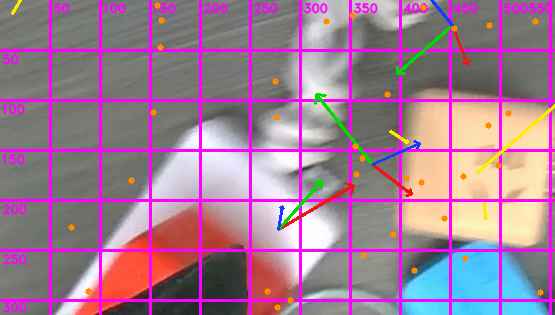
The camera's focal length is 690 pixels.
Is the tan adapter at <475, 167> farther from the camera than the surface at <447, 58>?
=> No
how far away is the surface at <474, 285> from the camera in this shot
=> 12 in
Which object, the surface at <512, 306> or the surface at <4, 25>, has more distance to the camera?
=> The surface at <4, 25>
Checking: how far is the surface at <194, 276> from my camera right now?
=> 5 in
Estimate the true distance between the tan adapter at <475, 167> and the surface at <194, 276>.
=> 6 in
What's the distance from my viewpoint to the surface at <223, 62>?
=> 13 in
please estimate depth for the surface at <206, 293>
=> 5 in
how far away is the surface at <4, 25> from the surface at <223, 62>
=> 4 in
